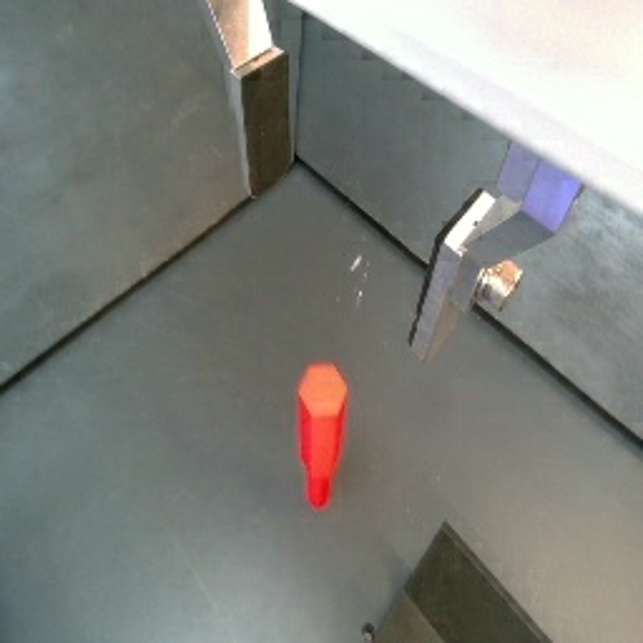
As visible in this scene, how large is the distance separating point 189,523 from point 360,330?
0.167 meters

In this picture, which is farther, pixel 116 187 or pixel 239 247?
pixel 239 247

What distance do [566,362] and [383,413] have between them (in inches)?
5.62

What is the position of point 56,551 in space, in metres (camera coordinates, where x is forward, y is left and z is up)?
(0.241, 0.159, -0.105)

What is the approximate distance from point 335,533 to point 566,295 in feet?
0.712

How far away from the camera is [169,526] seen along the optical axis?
0.249m

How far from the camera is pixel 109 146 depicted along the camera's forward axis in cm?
32.1

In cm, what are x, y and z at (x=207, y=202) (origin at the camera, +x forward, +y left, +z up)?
(37.0, 10.0, 8.6)

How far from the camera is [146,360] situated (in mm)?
308

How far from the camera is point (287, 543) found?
24.5 cm

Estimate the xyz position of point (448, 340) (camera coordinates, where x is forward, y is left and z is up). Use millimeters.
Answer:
(320, -109, -10)

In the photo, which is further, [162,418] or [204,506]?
[162,418]

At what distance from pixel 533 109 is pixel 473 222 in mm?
45

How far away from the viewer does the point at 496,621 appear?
0.657 ft

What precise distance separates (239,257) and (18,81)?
0.189m

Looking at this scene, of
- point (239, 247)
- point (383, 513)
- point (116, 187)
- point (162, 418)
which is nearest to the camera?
point (383, 513)

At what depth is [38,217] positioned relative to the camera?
29.7 centimetres

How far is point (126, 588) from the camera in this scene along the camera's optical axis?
0.232m

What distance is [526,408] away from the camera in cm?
29.1

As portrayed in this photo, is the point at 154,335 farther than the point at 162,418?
Yes

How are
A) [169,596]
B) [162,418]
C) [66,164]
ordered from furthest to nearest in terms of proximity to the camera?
1. [66,164]
2. [162,418]
3. [169,596]

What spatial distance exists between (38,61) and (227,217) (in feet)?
0.552

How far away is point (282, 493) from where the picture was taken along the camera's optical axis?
0.260 metres
